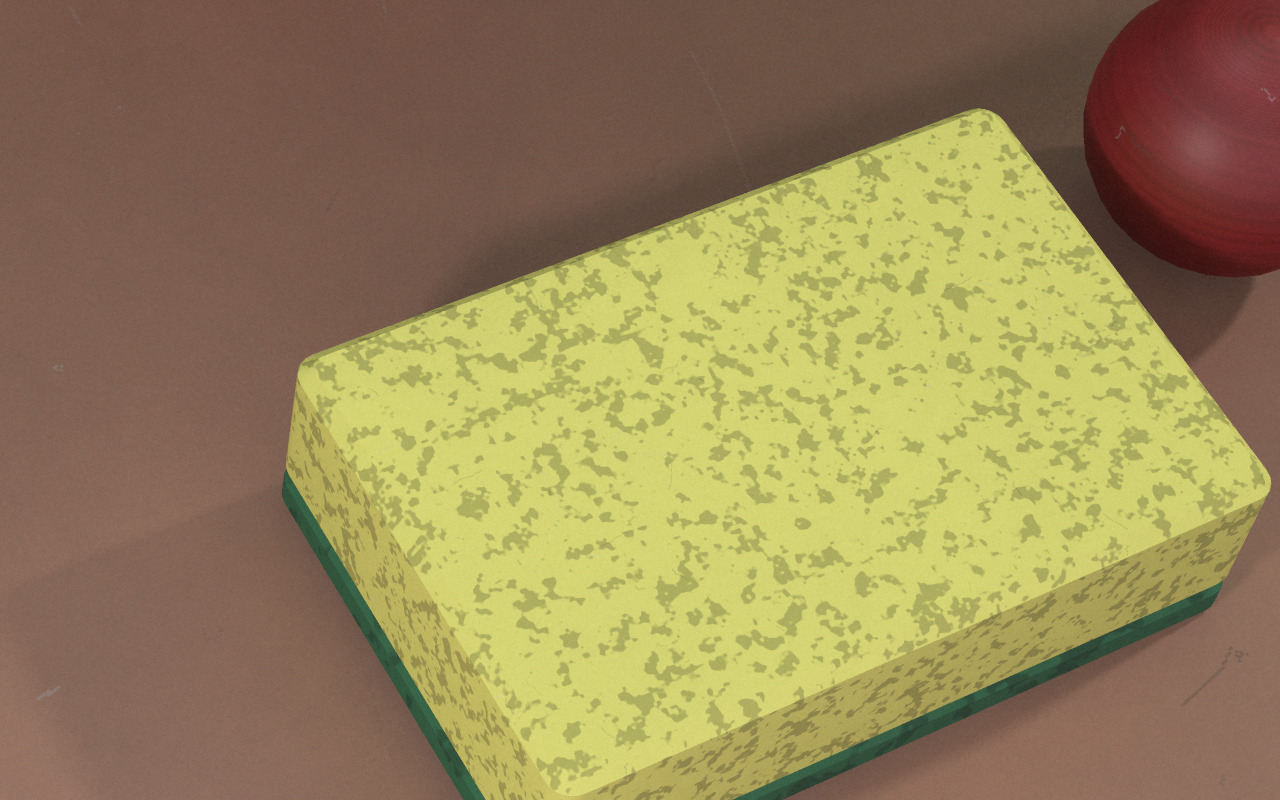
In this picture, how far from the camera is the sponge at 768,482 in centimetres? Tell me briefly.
50.3 centimeters.
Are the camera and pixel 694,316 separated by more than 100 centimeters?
no
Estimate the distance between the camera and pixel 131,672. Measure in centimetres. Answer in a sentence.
I'd estimate 50.9 centimeters.
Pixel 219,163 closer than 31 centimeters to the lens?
no
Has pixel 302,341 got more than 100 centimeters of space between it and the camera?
no
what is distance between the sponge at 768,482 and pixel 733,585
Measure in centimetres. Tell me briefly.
About 1.7 centimeters apart.
